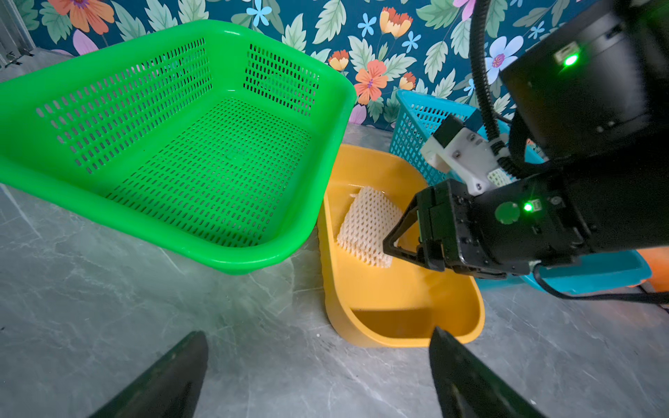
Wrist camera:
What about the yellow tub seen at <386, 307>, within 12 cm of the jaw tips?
No.
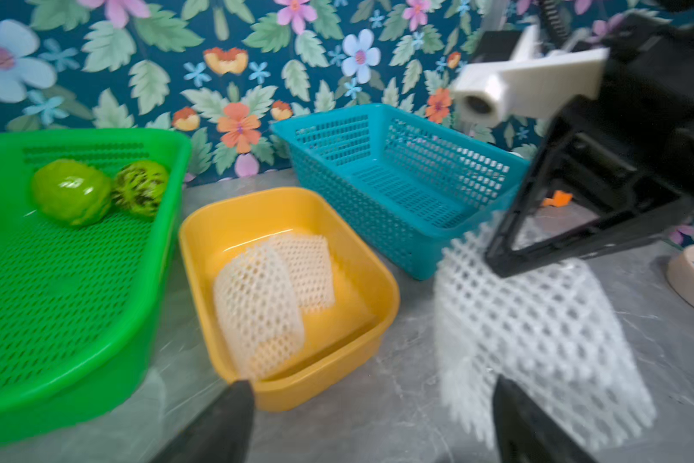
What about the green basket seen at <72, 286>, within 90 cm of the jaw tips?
Yes.
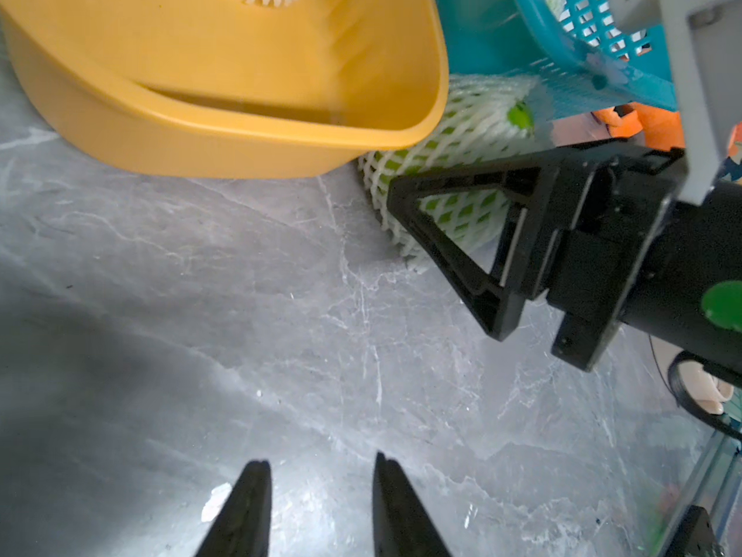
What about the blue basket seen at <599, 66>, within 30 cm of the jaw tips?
Yes.
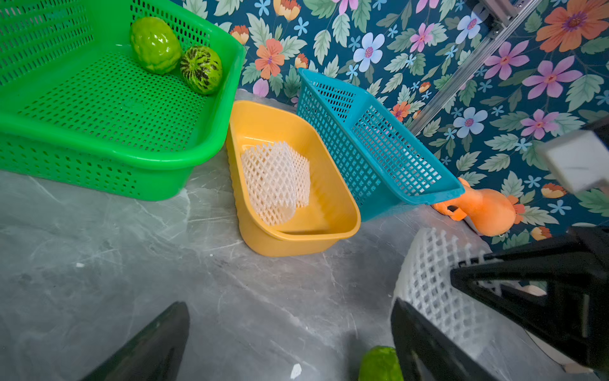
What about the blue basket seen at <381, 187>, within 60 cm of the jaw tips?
Yes.
